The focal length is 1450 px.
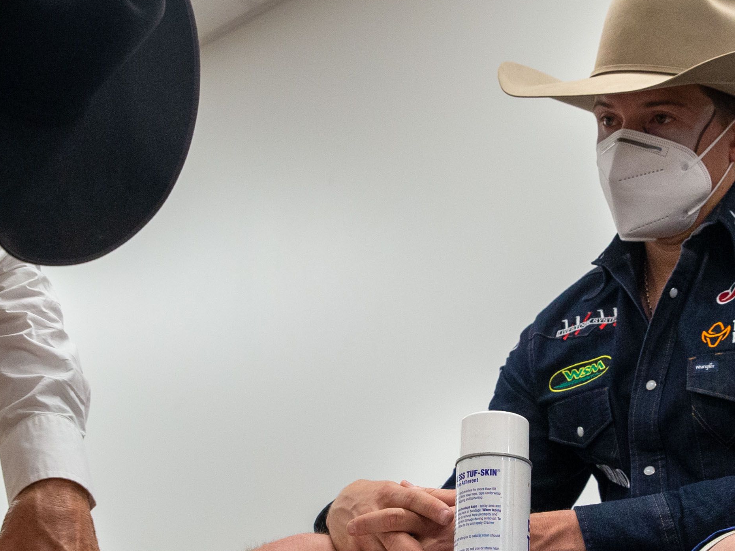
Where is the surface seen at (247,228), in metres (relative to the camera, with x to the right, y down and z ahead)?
(-0.30, -0.12, 3.61)

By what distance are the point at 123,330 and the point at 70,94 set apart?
2747 mm

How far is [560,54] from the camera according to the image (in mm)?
2955

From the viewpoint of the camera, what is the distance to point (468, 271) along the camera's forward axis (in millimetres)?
2958

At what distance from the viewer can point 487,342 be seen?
285 centimetres

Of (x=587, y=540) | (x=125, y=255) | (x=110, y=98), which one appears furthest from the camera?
(x=125, y=255)

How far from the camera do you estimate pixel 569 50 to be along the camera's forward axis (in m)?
2.94

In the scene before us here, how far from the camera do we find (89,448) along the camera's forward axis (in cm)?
371

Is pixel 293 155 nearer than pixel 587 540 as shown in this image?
No

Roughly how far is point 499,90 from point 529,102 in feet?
0.37

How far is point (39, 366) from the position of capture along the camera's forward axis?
1.47 metres

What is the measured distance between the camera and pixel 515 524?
4.43 feet

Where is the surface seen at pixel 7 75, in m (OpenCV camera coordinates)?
(-0.27, -0.15, 1.11)

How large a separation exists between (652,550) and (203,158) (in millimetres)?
2476

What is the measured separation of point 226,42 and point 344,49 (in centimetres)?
50

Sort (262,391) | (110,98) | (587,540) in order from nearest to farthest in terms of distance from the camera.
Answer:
(110,98) → (587,540) → (262,391)

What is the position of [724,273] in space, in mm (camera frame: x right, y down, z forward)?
(461, -2, 1901)

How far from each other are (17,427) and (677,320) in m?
0.88

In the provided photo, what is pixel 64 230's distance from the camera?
44.4 inches

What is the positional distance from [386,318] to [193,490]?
2.22 ft

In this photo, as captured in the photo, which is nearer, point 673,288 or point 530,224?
point 673,288

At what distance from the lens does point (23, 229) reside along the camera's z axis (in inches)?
42.7

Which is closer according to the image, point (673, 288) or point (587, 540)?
point (587, 540)
